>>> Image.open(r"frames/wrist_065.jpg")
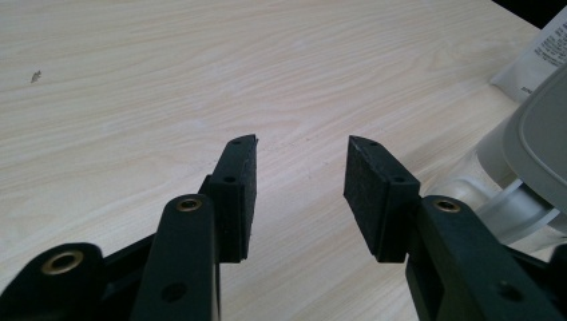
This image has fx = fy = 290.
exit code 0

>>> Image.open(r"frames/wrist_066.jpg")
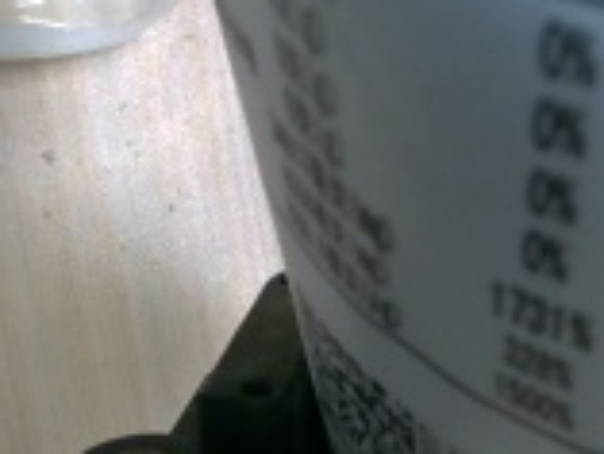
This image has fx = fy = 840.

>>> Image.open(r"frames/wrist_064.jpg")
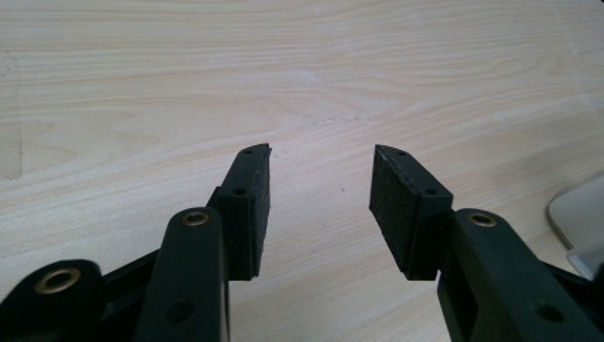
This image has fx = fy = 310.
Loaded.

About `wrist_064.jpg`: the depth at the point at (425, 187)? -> 3.3 in.
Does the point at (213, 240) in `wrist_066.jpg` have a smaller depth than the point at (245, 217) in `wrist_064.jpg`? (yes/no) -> No.
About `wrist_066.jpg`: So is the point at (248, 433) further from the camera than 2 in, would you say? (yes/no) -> Yes.
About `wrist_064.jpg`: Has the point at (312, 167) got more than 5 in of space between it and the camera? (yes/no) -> Yes.
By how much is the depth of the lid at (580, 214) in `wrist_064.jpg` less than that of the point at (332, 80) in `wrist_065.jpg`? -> 4.4 in.
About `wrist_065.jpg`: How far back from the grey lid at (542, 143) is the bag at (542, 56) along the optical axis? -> 7.5 in.
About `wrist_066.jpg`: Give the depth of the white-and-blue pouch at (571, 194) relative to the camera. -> 1.7 in.
